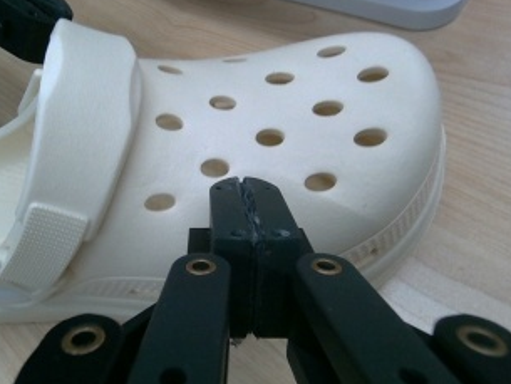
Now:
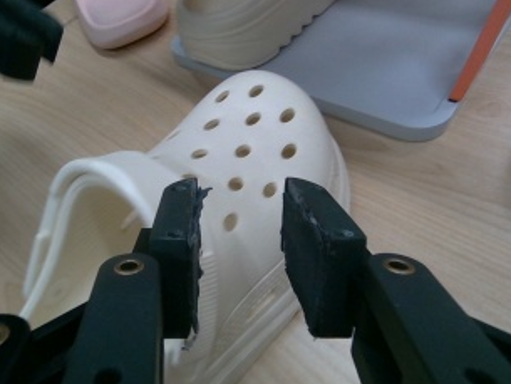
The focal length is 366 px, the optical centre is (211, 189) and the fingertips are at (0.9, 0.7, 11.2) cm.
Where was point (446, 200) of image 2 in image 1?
[456, 87]
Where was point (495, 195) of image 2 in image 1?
[510, 78]
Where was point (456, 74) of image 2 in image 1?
out of view
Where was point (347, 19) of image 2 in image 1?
out of view
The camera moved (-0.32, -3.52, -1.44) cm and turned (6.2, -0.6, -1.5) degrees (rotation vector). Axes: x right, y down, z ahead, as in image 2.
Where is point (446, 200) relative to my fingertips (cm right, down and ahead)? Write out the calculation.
In image 1: (456, 87)
Lens distortion: small
Without the rotation = (456, 87) rotated by (-6.2, 0.6, 1.5) degrees = (458, 134)
Parallax in y = 134 - 200 = -66 px
Pixels from centre = 134 - 189 = -55 px
Depth = (focal length * move down - pixels from centre * move ahead) / parallax = (366 * (-3.52) - (-55) * (-1.44)) / (-66) = (-1288.32 - 79.2) / (-66) = -1367.52 / (-66) = 20.7 cm
Right of the camera ~ 13.4 cm
Down from the camera ~ 0.7 cm
From the fingertips = (right, down, depth) - fingertips = (13.4, 0.7, 20.7) - (0.9, 0.7, 11.2) = (12.5, 0.0, 9.5) cm
Would closing now pinch that exact spot? no
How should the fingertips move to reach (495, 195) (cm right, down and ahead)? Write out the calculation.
In image 1: (510, 78)
Lens distortion: small
Without the rotation = (510, 78) rotated by (-6.2, 0.6, 1.5) degrees = (511, 127)
Parallax in y = 127 - 195 = -68 px
Pixels from centre = 127 - 189 = -62 px
Depth = (focal length * move down - pixels from centre * move ahead) / parallax = (366 * (-3.52) - (-62) * (-1.44)) / (-68) = (-1288.32 - 89.28) / (-68) = -1377.6 / (-68) = 20.3 cm
Right of the camera ~ 15.9 cm
Down from the camera ~ 0.4 cm
From the fingertips = (right, down, depth) - fingertips = (15.9, 0.4, 20.3) - (0.9, 0.7, 11.2) = (15.0, -0.3, 9.1) cm
Would closing now pinch that exact spot? no
